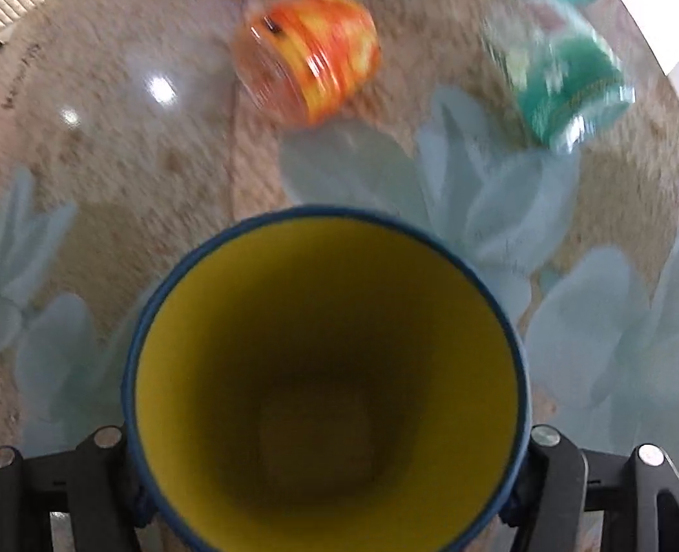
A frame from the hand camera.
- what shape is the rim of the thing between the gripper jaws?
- The rim is round, close to a circle.
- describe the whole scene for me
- A yellow-lined cup with a blue rim sits between two black gripper jaws, seen from above. Behind it, an orange and red container and a green, partly clear one lie on a brownish speckled surface with pale blue-grey flower patterns. Light glints off the surface at the upper left.
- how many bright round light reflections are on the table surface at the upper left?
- Two
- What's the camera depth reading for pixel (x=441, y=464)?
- About 8.9 centimeters
